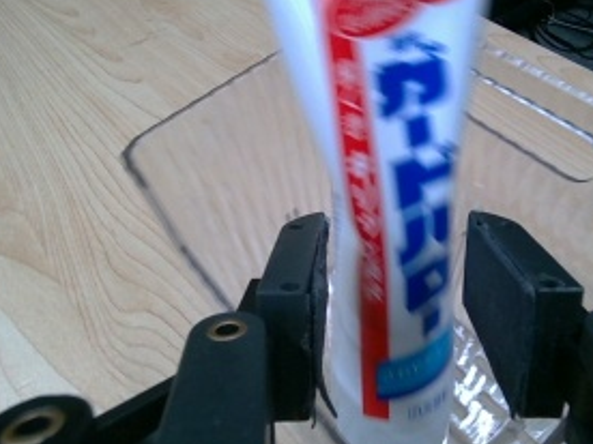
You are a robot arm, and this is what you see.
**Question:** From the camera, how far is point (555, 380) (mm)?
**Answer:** Depth: 70 millimeters.

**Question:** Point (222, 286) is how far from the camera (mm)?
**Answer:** Roughly 218 millimeters from the viewpoint.

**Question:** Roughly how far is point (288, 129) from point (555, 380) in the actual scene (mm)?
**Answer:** Close to 232 millimeters.

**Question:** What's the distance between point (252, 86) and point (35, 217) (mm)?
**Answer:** approx 146 millimeters

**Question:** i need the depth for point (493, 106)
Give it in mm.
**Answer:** 284 millimeters from the camera.

